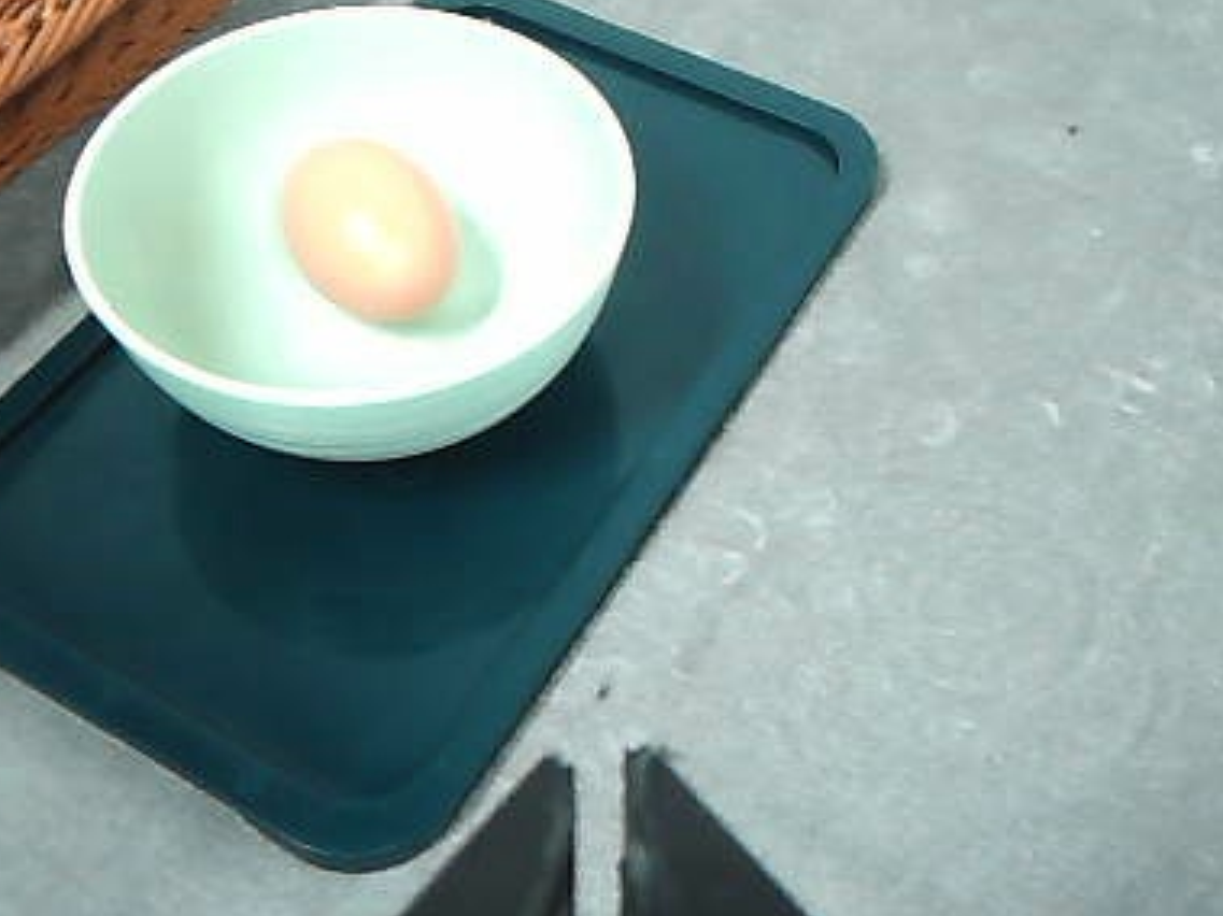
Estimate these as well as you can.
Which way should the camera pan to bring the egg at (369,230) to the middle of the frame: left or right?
Left
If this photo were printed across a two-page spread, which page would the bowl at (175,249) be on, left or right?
Left
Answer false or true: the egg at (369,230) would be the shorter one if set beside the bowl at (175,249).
True
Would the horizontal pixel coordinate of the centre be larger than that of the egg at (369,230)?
Yes
